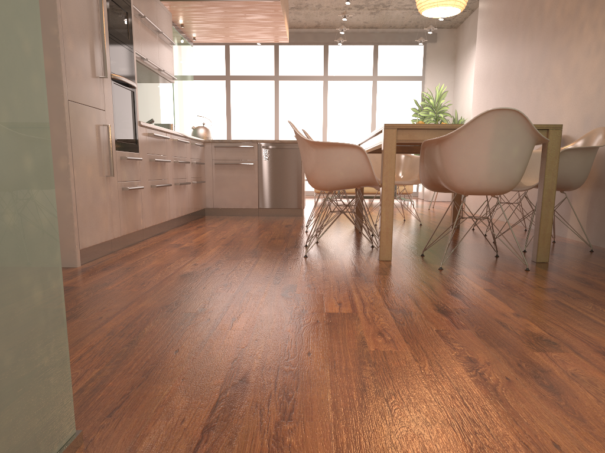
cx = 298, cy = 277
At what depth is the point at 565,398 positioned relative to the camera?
1.26 metres

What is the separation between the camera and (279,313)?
2.00 m

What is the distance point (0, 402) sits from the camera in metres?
0.78

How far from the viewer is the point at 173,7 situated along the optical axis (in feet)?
22.2

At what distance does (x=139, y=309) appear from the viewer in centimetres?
204

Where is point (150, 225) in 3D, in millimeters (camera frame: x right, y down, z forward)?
(-1192, -421, 4209)

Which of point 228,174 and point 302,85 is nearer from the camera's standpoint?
point 228,174

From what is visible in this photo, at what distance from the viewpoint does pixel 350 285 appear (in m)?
2.51

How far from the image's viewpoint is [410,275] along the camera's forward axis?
2745mm

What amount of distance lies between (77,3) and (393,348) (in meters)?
2.63

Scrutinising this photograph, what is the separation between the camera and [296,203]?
627cm

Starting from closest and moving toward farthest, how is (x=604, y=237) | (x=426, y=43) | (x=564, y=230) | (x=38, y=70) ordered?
(x=38, y=70) < (x=604, y=237) < (x=564, y=230) < (x=426, y=43)

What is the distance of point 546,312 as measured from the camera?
2.03m

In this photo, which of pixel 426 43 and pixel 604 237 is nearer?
pixel 604 237

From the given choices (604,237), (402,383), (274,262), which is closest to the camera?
(402,383)

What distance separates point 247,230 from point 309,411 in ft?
12.1

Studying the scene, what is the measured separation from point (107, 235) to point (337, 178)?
150 centimetres

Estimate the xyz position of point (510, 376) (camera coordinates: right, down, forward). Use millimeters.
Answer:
(565, 267, 1394)

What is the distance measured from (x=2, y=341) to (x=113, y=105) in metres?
2.99

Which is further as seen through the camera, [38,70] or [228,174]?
[228,174]

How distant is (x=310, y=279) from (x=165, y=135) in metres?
2.48

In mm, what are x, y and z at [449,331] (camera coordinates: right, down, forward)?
(517, 186, 1790)

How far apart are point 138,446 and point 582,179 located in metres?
3.55
